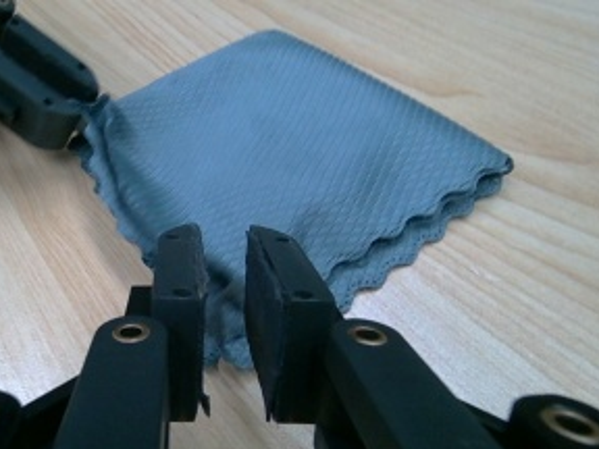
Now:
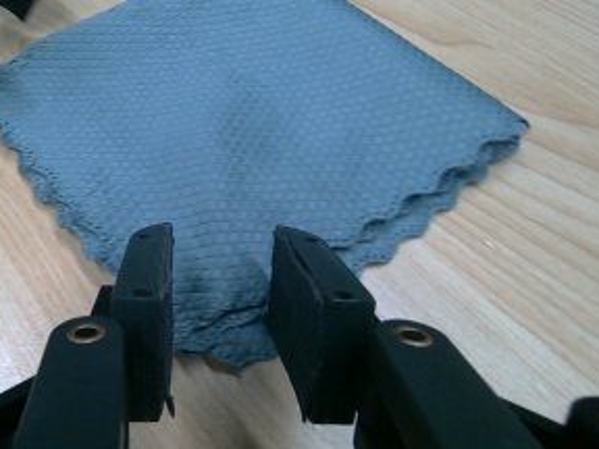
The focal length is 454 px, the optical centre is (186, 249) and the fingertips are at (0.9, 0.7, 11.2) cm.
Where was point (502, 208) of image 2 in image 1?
[488, 239]
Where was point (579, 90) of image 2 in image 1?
[567, 130]
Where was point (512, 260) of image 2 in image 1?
[496, 284]
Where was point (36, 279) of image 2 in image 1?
[82, 305]
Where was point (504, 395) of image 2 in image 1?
[461, 396]
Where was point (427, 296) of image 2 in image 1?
[413, 316]
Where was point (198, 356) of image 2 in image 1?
[230, 364]
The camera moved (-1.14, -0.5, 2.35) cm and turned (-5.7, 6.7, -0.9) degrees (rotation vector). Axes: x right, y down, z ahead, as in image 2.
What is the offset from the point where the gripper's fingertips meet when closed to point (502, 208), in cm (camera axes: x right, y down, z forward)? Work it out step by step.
Match in image 1: (488, 239)
Lens distortion: small
With the camera's turn undone = (488, 239) rotated by (5.7, -6.7, 0.9) degrees = (419, 200)
Shift in x = 419 - 502 = -83 px
Pixels from centre = 419 - 186 = 233 px
Depth = (focal length * move right - pixels from centre * move ahead) / shift = (454 * (-1.14) - 233 * 2.35) / (-83) = (-517.56 - 547.55) / (-83) = -1065.11 / (-83) = 12.8 cm
Right of the camera = (x - centre x) * depth / focal length = (502 - 186) * 12.8 / 454 = 8.9 cm
Down from the camera = (y - centre y) * depth / focal length = (208 - 249) * 12.8 / 454 = -1.2 cm
Offset = (right, down, depth) - fingertips = (8.9, -1.2, 12.8) - (0.9, 0.7, 11.2) = (8.0, -1.9, 1.6) cm
Between the fingers? no
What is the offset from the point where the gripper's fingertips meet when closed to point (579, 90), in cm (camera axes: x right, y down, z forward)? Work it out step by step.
Match in image 1: (567, 130)
Lens distortion: small
With the camera's turn undone = (567, 130) rotated by (5.7, -6.7, 0.9) degrees = (496, 98)
Shift in x = 496 - 579 = -83 px
Pixels from centre = 496 - 186 = 310 px
Depth = (focal length * move right - pixels from centre * move ahead) / shift = (454 * (-1.14) - 310 * 2.35) / (-83) = (-517.56 - 728.5) / (-83) = -1246.06 / (-83) = 15.0 cm
Right of the camera = (x - centre x) * depth / focal length = (579 - 186) * 15.0 / 454 = 13.0 cm
Down from the camera = (y - centre y) * depth / focal length = (90 - 249) * 15.0 / 454 = -5.3 cm
Offset = (right, down, depth) - fingertips = (13.0, -5.3, 15.0) - (0.9, 0.7, 11.2) = (12.1, -6.0, 3.8) cm
Between the fingers? no
